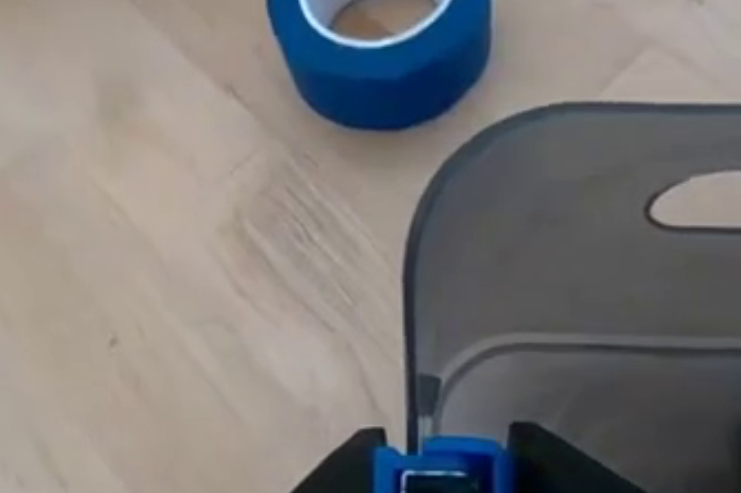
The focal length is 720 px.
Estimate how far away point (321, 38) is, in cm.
18.5
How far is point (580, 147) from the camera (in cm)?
10.4
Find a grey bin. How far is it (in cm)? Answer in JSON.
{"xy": [620, 328], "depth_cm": 16.4}
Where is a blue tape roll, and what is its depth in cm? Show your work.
Location: (383, 82)
Endpoints: (273, 29), (489, 29)
Span in the image = 489 - 273 = 216 px
Actual span ~ 5.7 cm
Depth = focal length * actual span / span in the image = 720 * 5.7 / 216 = 19.0 cm
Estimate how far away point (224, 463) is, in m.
0.180
